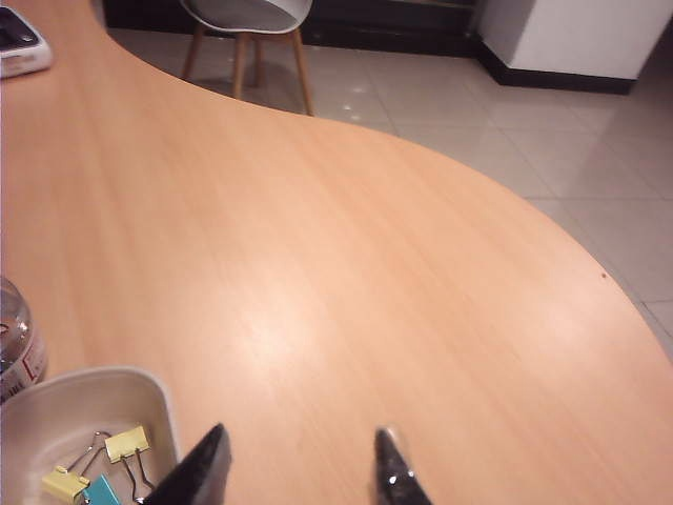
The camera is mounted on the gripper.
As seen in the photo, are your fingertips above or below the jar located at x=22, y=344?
In the photo, the fingertips are below the jar located at x=22, y=344.
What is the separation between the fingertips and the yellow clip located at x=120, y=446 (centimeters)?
I estimate 29.5 centimeters.
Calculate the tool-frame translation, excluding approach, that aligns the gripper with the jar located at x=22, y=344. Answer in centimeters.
Shift 22.3 centimeters left and 15.3 centimeters down.
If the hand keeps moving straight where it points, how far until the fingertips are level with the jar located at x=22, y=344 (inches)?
Looks like 7.5 inches.
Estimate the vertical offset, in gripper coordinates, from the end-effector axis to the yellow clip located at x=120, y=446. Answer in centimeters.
Move the gripper 20.8 centimeters down.
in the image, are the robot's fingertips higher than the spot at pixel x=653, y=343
No.
